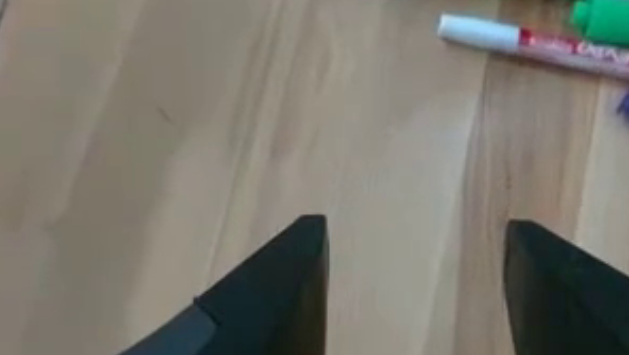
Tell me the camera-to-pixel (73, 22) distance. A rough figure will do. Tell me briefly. Approximately 27 centimeters.
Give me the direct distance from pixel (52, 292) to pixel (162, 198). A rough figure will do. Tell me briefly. Approximately 5 centimeters.
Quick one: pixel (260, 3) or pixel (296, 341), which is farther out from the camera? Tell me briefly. I'd go with pixel (260, 3).
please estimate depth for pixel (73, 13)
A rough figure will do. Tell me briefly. Roughly 27 centimeters from the viewpoint.
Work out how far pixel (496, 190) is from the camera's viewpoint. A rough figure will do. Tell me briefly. Somewhere near 25 centimeters.
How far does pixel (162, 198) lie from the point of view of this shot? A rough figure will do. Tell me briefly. 25 centimeters from the camera.
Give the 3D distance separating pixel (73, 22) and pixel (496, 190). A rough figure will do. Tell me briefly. That's roughly 17 centimeters.
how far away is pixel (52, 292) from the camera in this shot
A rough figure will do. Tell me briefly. That's 25 centimeters.
